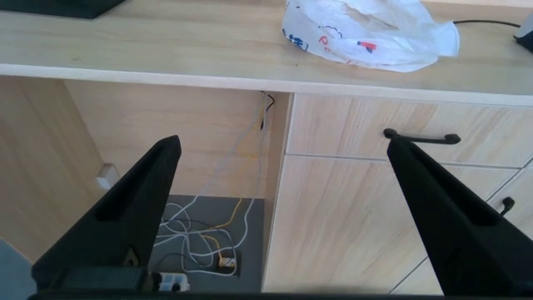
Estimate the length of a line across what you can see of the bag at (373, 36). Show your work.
Real span ≈ 24.7 cm
Edge pixels: (285, 36), (459, 36)
Apparent span = 459 - 285 = 174 px
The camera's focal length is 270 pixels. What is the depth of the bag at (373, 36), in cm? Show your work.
Distance = focal length × real span / apparent span = 270 × 24.7 / 174 = 38.3 cm
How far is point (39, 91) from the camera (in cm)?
80.4
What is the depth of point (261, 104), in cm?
94.0
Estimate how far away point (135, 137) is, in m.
1.069
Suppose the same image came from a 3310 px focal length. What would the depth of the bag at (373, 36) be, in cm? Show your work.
Distance = focal length × real span / apparent span = 3310 × 24.7 / 174 = 469.9 cm
